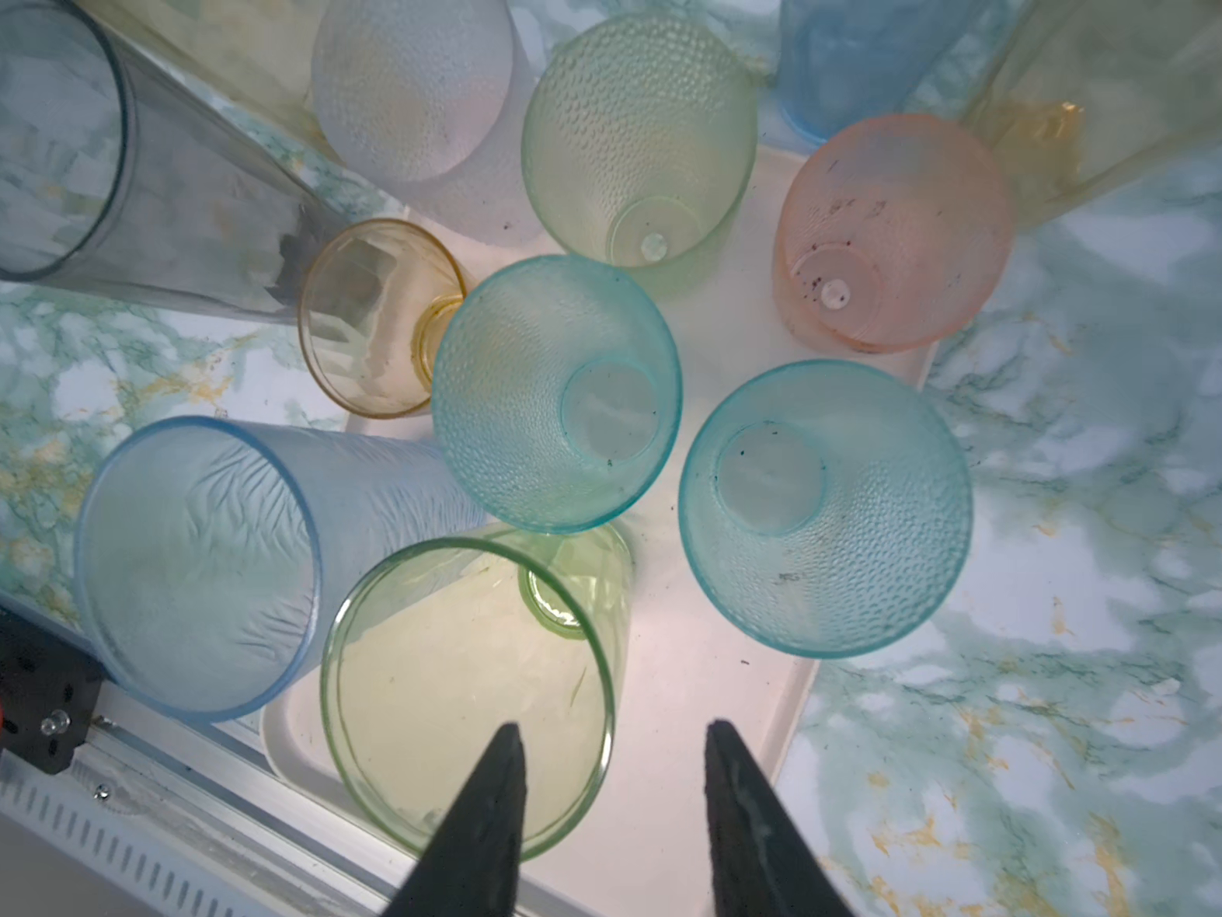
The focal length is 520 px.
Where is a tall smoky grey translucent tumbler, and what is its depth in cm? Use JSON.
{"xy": [23, 82], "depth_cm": 17.8}
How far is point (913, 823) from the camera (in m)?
0.256
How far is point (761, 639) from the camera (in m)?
0.150
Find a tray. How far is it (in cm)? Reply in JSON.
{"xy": [629, 869], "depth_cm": 27.5}
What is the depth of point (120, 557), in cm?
16.5
